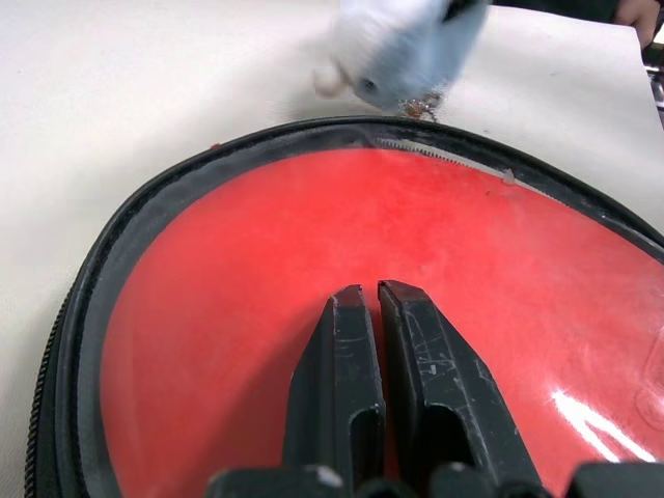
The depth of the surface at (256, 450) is 82 millimeters.
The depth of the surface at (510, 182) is 163 millimeters.
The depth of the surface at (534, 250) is 135 millimeters.
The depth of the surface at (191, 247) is 115 millimeters.
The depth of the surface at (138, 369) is 90 millimeters.
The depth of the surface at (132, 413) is 84 millimeters.
